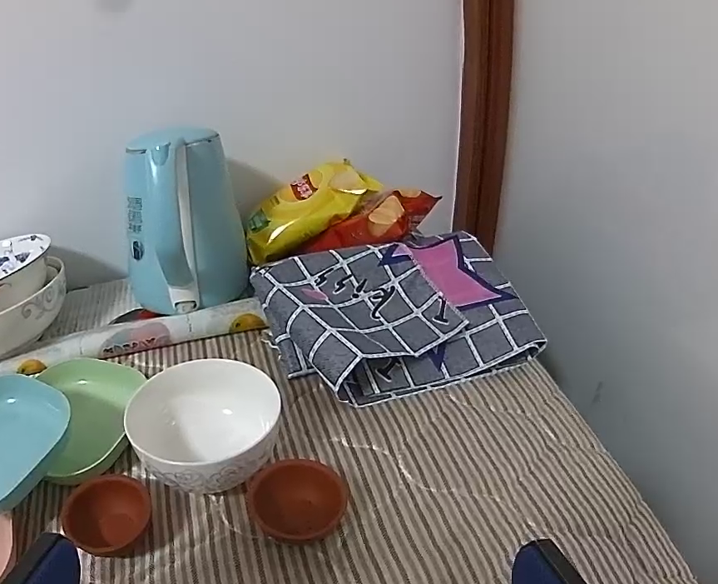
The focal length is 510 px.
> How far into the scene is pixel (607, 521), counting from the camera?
It's about 35.7 cm away.
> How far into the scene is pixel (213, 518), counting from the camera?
It's about 34.7 cm away.
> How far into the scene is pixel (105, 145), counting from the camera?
It's about 58.4 cm away.
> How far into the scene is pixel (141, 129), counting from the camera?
It's about 59.3 cm away.
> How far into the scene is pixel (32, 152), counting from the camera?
It's about 54.5 cm away.
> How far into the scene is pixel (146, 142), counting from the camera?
It's about 50.0 cm away.
